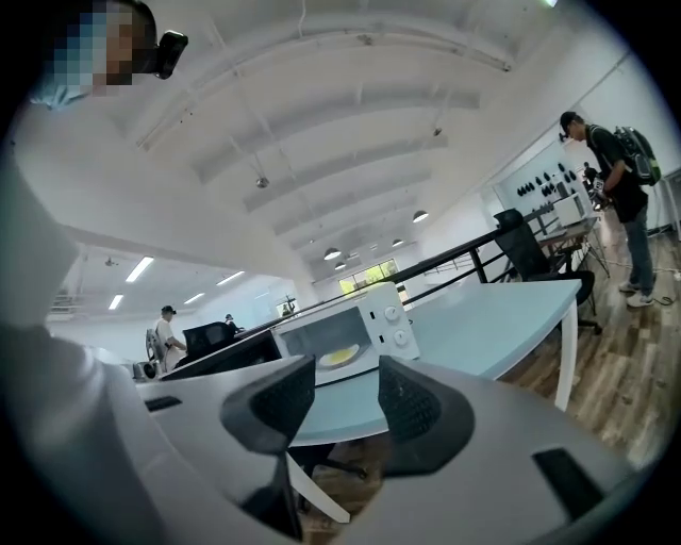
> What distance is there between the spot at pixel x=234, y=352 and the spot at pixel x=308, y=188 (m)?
4.01 meters
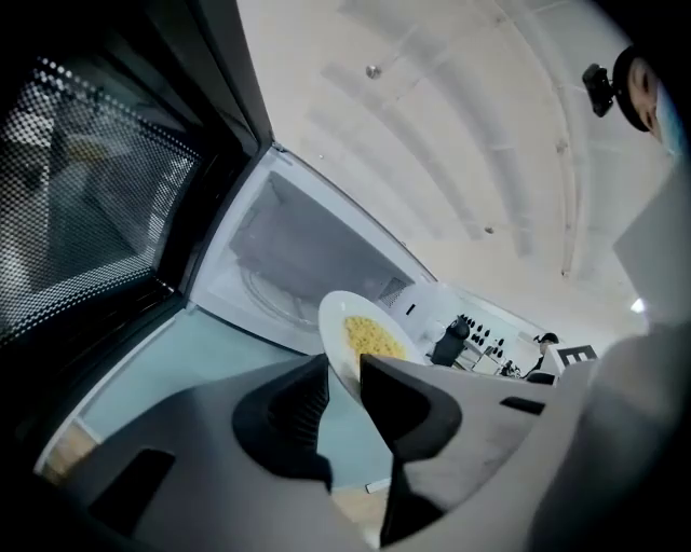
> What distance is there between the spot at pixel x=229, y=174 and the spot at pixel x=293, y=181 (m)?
0.08 meters
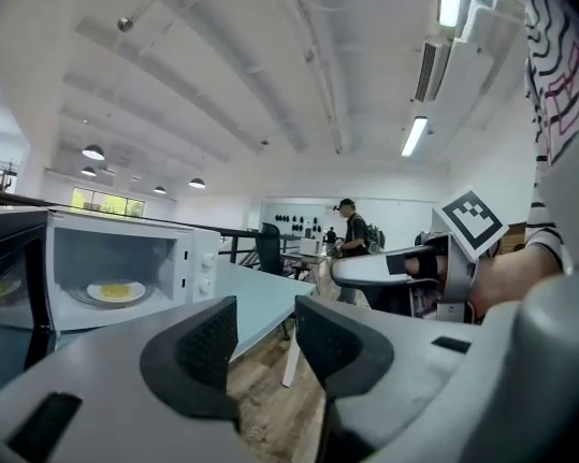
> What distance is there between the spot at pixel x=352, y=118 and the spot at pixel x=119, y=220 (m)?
4.03 meters
